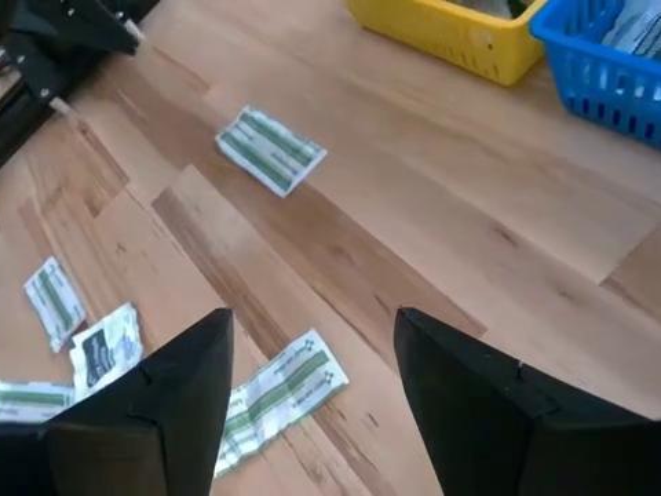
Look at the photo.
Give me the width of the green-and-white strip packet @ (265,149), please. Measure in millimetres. 39 mm
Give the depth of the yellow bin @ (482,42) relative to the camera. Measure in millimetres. 216 mm
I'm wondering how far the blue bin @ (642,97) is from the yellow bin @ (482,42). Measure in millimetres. 74 mm
